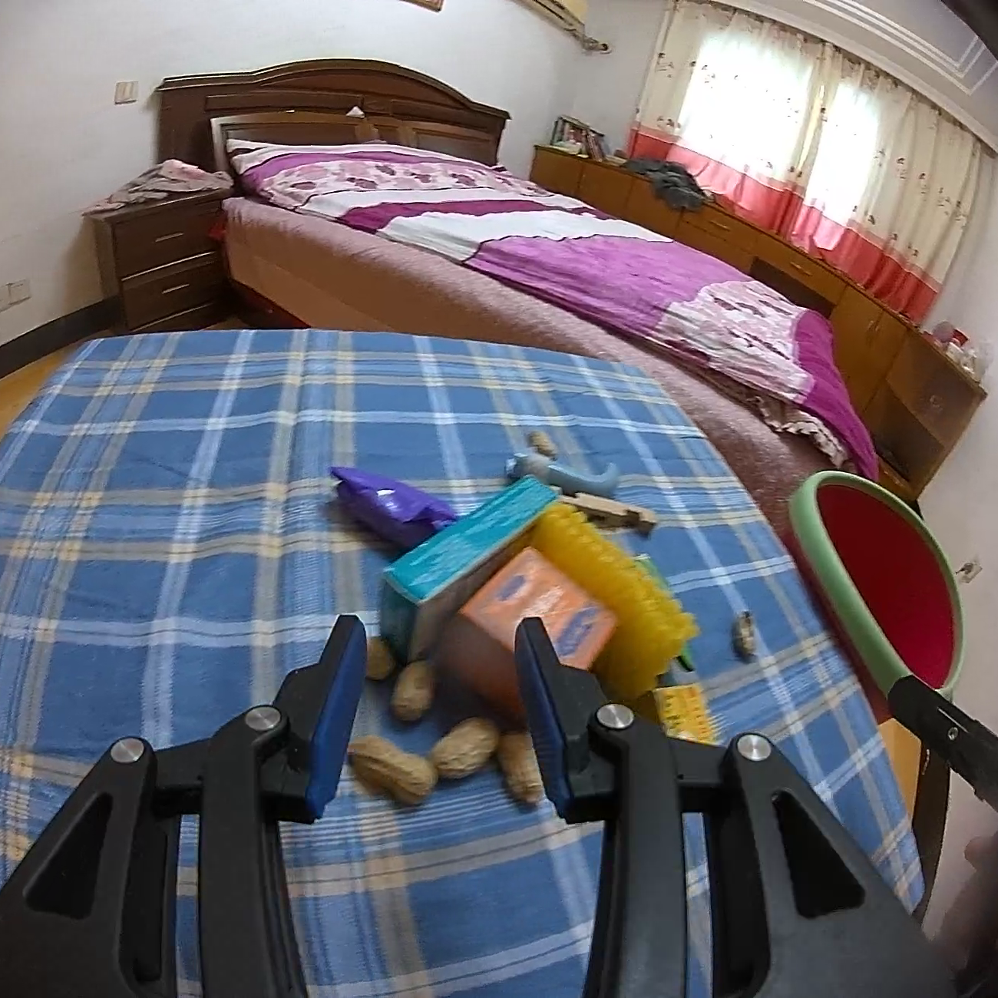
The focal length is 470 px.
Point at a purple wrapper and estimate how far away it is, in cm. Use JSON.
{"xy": [390, 507], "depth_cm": 22.3}
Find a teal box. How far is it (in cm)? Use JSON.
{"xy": [428, 583], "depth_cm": 16.1}
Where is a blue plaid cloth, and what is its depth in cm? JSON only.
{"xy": [151, 549], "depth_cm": 20.2}
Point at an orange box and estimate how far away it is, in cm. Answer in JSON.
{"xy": [480, 639], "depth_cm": 16.0}
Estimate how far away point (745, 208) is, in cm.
222.7
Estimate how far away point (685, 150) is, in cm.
227.2
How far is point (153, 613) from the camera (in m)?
0.18
